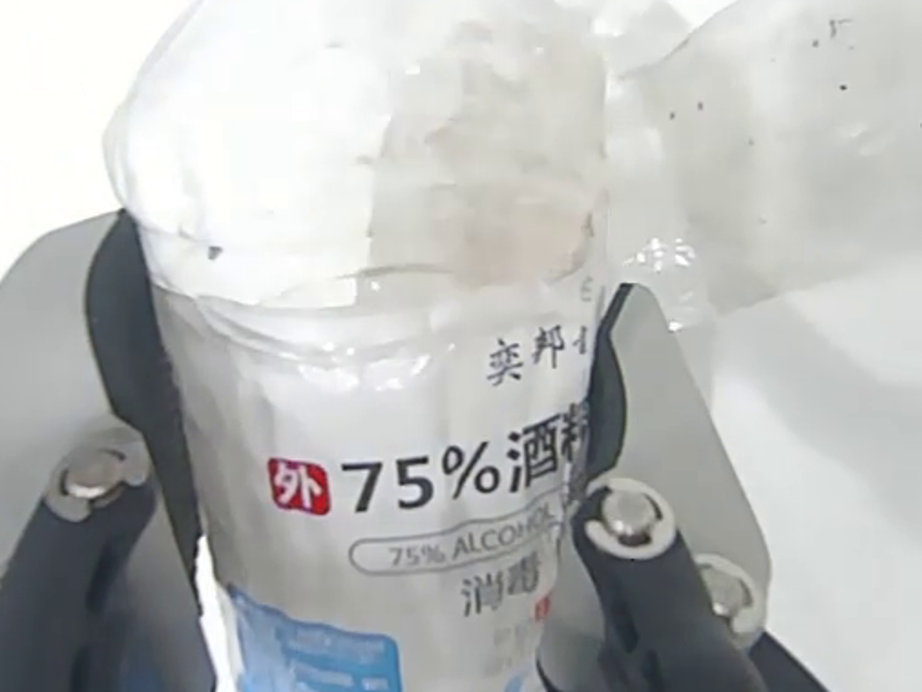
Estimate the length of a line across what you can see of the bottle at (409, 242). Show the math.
Real span ~ 5.3 cm
Endpoints: (144, 249), (605, 237)
Span in pixels = sqrt((605 - 144)**2 + (249 - 237)**2) = 461 px
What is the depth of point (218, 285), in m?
0.10
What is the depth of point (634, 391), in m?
0.11
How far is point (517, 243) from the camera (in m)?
0.09
